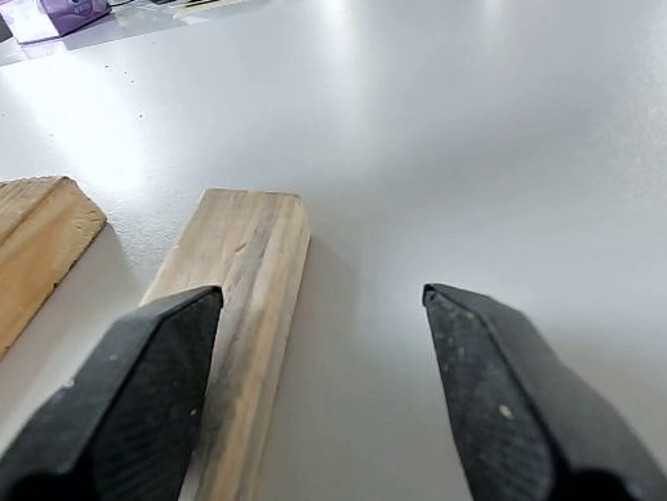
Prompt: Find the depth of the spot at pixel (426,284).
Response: about 9.9cm

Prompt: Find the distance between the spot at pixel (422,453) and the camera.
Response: about 7.6cm

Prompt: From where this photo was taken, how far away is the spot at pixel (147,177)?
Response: about 19.0cm

